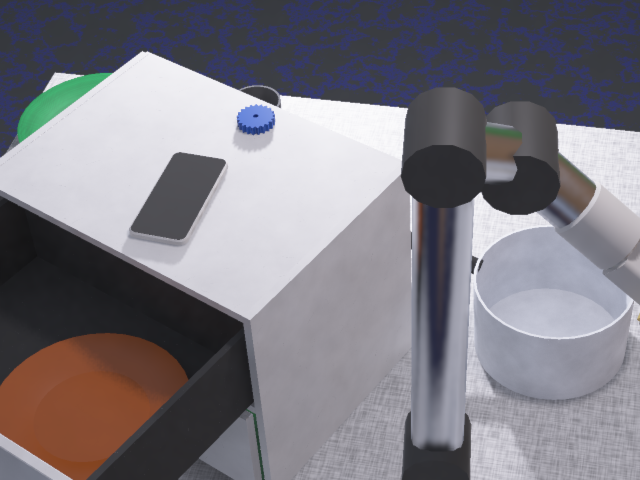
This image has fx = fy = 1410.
### Determine whether the spot at (414,437) is located at a distance greater than 0.7 meters from the camera.
yes

### In the actual world, the pot located at (547,305) is how far from the gear located at (256,119)? Roughly is fine.
0.5 meters

### What's the distance to the pot located at (547,305) from the camera position? Roughly is fine.
1.9 meters

### Estimate the camera's range to the plate located at (86,398). Roughly is fine.
1.6 meters

### Guess how far the gear located at (256,119) is from the lens. Roughly is fine.
1.7 meters

### What's the distance from my viewpoint to the spot at (305,28)? Roughly is fine.
3.6 meters

### Range to the phone located at (179,198)? Roughly is fine.
1.6 meters

